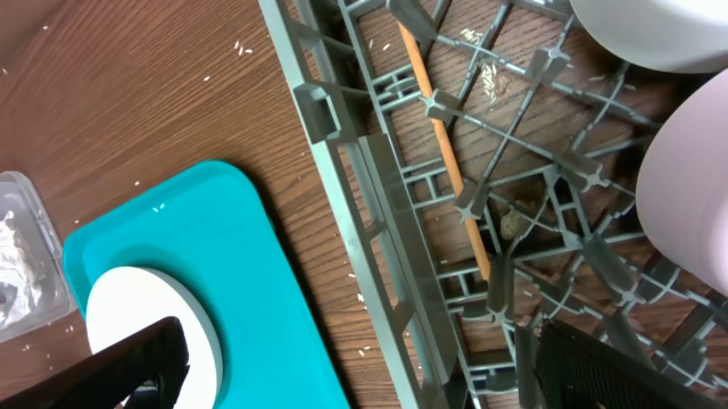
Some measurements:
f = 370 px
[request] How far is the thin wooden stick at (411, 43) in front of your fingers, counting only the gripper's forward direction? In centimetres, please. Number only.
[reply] 17.9
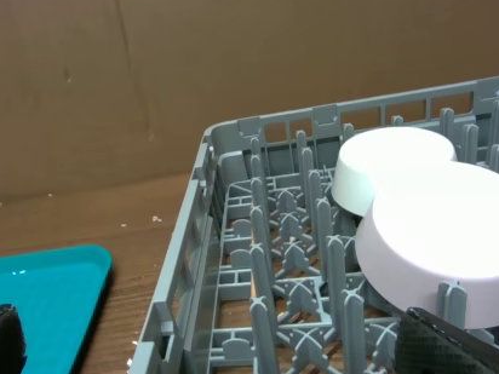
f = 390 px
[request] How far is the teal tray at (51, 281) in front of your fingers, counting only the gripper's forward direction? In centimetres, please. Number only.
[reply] 28.6
